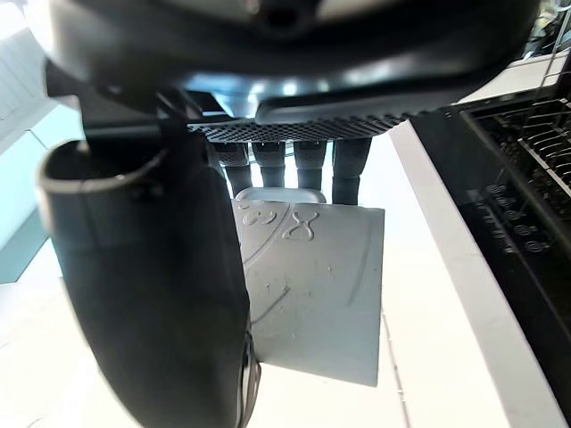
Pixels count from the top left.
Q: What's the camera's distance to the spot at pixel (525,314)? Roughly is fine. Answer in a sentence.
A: The depth at the spot at pixel (525,314) is 11 inches.
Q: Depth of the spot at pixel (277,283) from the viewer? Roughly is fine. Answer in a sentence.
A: The spot at pixel (277,283) has a depth from the camera of 4 inches.
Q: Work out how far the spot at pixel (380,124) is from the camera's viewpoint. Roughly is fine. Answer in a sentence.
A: The estimated depth of the spot at pixel (380,124) from the camera is 3 inches.
